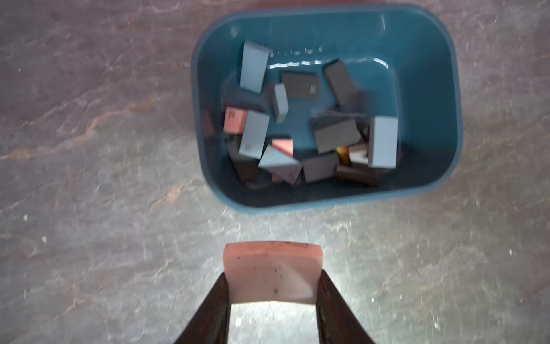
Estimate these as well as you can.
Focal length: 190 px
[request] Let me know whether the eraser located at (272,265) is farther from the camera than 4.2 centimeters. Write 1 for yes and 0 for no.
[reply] 1
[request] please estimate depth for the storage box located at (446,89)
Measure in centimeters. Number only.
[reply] 18.9
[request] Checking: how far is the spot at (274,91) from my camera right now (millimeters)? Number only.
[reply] 190
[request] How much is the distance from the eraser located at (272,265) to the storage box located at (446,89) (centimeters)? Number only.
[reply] 23.0
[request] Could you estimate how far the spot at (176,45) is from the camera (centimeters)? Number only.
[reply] 22.4
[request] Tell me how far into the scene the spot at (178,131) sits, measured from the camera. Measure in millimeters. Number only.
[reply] 225
